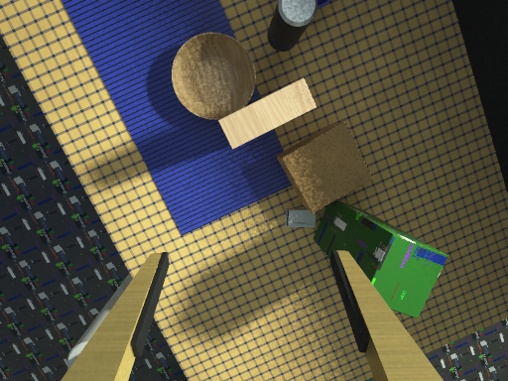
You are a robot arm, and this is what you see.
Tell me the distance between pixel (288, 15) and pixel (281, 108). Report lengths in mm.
137 millimeters
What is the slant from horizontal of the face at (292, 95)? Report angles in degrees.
0 deg
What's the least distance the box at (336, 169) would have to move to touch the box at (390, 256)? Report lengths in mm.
14 millimeters
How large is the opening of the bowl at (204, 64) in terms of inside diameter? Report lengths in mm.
130 millimeters
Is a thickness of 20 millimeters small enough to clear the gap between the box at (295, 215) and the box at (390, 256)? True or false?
false
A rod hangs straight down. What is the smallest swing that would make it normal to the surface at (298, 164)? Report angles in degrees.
0 deg
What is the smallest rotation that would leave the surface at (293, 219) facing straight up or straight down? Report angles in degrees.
0 deg
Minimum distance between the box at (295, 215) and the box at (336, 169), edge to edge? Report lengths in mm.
6 millimeters
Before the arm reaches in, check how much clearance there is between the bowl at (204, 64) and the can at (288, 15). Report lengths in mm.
46 millimeters
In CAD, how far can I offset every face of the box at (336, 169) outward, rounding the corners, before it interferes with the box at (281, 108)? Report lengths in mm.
48 millimeters
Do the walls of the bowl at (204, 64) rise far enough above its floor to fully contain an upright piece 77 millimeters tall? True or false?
false
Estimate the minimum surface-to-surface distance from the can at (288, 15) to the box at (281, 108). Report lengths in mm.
76 millimeters
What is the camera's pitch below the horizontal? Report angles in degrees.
80 deg
